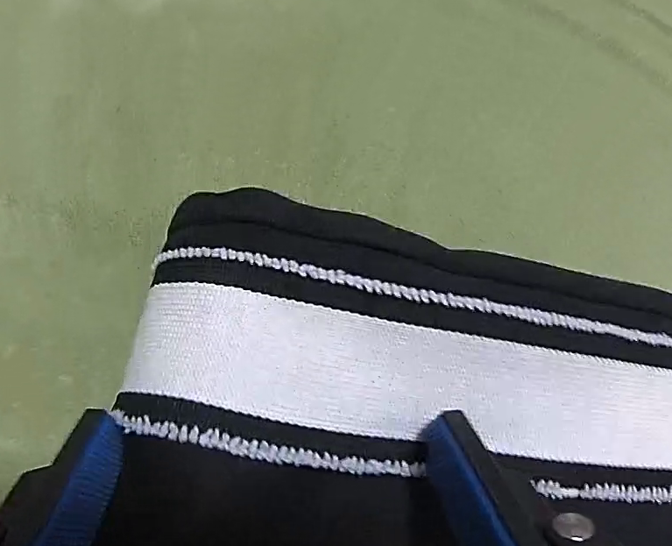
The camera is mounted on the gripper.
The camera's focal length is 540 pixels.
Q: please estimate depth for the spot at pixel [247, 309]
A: About 12.6 cm from the camera.
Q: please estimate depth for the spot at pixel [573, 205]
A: About 19.5 cm from the camera.
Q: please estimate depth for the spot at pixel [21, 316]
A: About 13.8 cm from the camera.
